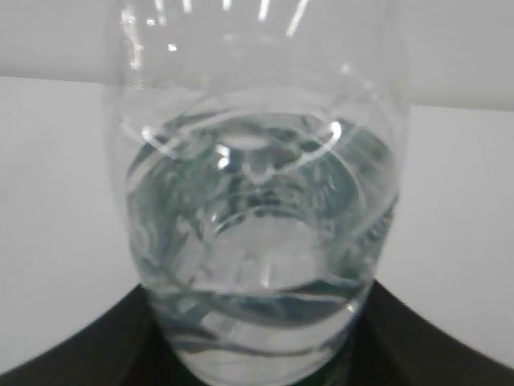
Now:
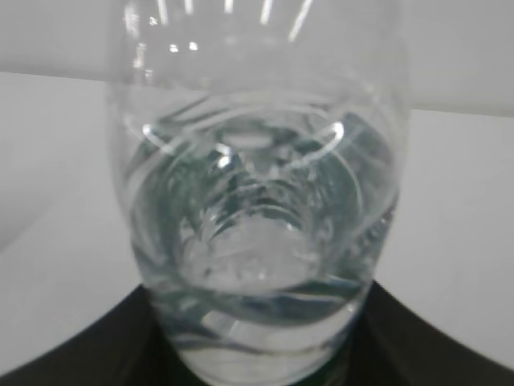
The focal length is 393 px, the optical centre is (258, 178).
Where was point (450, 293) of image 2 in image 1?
hidden
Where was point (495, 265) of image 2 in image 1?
out of view
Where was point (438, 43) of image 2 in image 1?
[434, 29]
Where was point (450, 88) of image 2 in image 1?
[449, 82]
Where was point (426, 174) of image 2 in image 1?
[426, 186]
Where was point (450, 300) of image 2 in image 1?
hidden
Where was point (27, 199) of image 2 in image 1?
out of view
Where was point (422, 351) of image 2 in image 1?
on the gripper
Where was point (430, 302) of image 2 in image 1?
hidden
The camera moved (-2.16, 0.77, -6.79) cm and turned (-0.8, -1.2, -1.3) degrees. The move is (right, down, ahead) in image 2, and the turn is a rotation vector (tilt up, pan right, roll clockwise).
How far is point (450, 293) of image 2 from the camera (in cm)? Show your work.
In image 1: hidden, so can't triangulate
Depth ~ 24.8 cm
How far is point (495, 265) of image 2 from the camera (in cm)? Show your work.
In image 1: out of view, so can't triangulate
Depth ~ 26.4 cm
